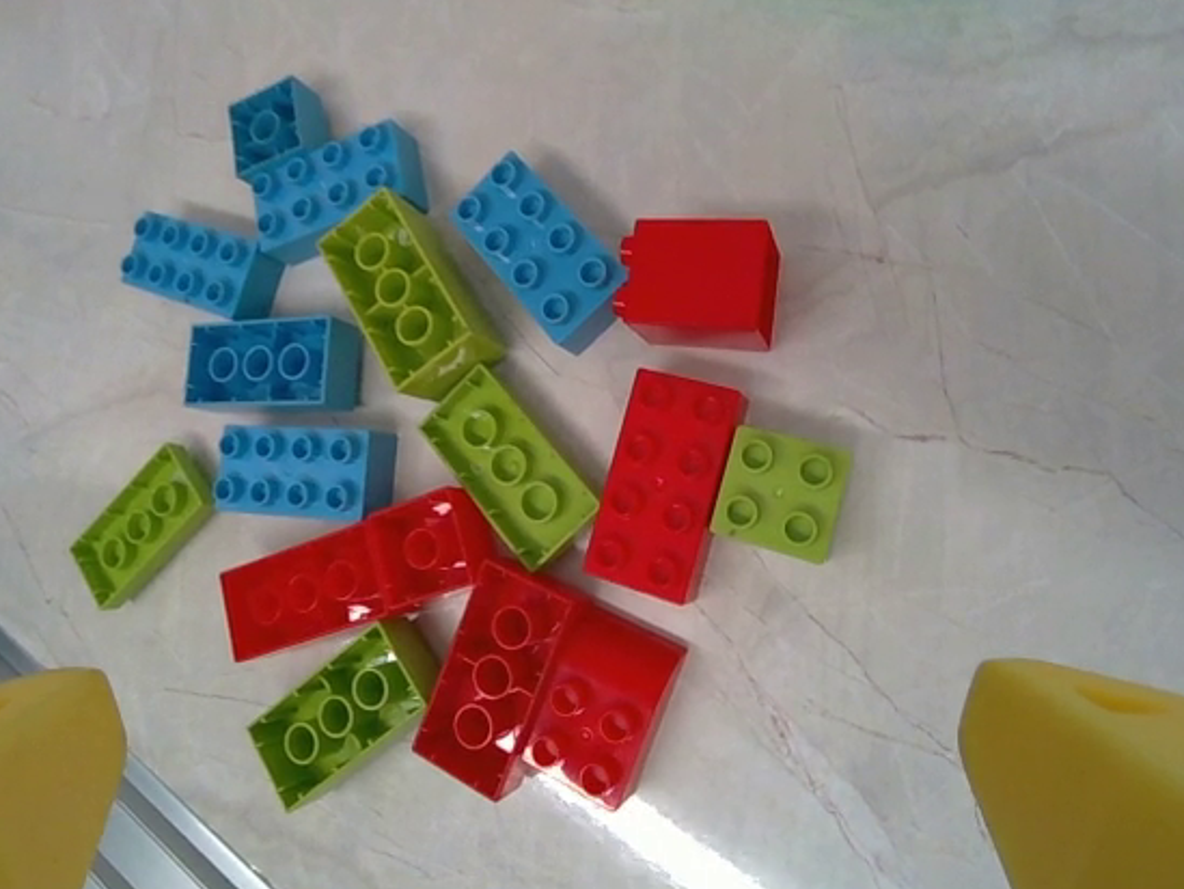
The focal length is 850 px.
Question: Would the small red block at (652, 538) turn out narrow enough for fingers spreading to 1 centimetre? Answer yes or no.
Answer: No.

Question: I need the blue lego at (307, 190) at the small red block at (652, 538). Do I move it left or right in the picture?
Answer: Right.

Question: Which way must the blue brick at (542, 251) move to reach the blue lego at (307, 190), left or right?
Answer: Left.

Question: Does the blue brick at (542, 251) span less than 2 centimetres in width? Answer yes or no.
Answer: No.

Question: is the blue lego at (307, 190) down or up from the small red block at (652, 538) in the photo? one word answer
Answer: Up.

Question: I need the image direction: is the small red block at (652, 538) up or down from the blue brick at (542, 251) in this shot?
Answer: Down.

